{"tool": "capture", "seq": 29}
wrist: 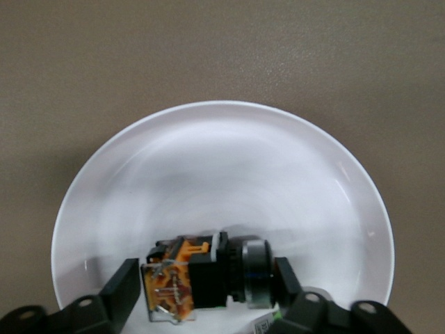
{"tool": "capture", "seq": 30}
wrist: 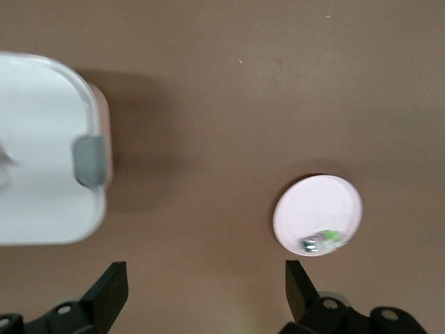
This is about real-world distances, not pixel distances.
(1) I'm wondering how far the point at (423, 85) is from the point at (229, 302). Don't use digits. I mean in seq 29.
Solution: Seventeen centimetres.
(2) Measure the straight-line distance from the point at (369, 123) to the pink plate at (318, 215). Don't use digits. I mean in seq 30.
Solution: Twenty-one centimetres.
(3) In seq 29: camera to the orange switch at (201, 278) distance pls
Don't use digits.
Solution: Thirteen centimetres.
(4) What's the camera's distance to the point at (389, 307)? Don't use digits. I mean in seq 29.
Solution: Seventeen centimetres.
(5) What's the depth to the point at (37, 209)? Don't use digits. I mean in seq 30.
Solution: Thirty-five centimetres.
